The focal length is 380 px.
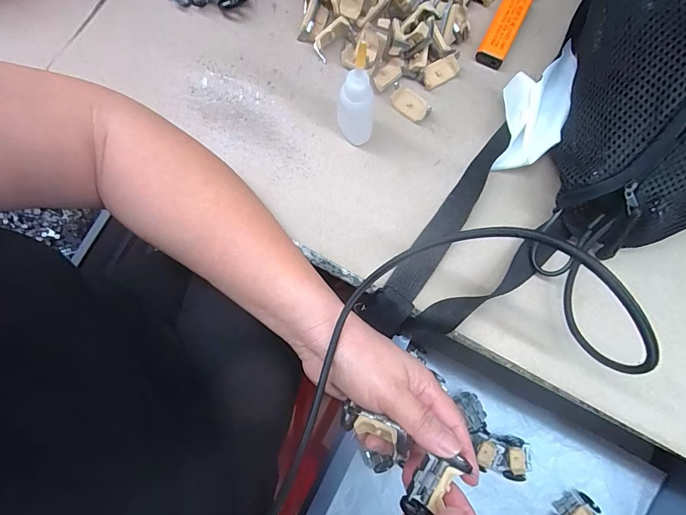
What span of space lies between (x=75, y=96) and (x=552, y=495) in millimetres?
655

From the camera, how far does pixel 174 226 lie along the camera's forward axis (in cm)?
25.3

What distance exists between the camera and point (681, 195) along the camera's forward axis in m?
0.25

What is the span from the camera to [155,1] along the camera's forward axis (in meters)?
0.35

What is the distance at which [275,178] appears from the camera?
307 mm

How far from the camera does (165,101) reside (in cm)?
32.7

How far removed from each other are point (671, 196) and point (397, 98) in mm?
203

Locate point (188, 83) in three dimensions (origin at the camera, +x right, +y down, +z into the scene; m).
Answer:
(-0.133, -0.150, 0.328)

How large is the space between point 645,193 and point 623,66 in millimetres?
90

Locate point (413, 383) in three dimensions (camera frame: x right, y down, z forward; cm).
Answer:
(4.7, 8.4, 25.2)

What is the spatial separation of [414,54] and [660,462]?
58.9 centimetres

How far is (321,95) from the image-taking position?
0.32 metres

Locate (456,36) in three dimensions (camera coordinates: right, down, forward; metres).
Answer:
(0.096, -0.186, 0.320)

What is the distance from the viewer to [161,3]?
0.35 meters

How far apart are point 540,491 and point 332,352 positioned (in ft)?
1.44

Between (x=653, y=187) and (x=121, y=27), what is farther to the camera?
(x=121, y=27)

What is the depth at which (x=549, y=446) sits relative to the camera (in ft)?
1.66

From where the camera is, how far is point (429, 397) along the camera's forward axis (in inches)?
10.15

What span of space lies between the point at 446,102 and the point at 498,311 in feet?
0.58

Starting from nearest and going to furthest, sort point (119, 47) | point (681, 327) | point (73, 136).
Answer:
1. point (73, 136)
2. point (681, 327)
3. point (119, 47)

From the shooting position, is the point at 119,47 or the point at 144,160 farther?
the point at 119,47

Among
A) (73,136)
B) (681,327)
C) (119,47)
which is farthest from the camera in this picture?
(119,47)

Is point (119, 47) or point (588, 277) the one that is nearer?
point (588, 277)
